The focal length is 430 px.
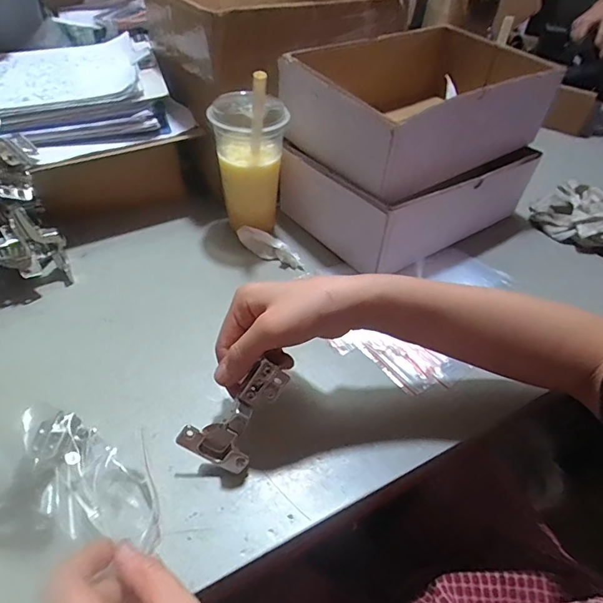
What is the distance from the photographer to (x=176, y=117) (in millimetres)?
594

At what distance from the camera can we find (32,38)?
679 millimetres

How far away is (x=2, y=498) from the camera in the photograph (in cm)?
32.0

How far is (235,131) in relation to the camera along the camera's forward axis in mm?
480

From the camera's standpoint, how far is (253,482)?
0.353 m

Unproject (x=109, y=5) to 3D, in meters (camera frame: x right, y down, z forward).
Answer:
(-0.382, -0.589, 0.865)

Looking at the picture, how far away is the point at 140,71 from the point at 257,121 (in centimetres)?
23.8

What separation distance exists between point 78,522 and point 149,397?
118 mm

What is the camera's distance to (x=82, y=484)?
0.335m

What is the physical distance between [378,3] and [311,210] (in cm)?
28.5

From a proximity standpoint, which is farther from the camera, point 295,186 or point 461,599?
point 295,186

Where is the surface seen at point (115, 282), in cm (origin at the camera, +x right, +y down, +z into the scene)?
(-21.9, -2.2, 51.3)

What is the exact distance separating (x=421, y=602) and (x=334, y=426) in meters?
0.205

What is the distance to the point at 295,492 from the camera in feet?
1.146

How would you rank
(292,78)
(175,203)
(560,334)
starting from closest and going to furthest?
(560,334) < (292,78) < (175,203)

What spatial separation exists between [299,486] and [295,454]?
6.2 centimetres

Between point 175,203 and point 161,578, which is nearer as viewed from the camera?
point 161,578

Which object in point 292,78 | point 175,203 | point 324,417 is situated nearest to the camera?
point 324,417

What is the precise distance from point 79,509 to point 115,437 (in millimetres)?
62

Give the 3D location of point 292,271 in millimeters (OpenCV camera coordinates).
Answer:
(-11, -38, 544)

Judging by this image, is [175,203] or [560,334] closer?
[560,334]

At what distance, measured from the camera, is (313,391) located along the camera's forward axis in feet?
1.383

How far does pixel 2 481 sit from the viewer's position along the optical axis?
1.079 feet
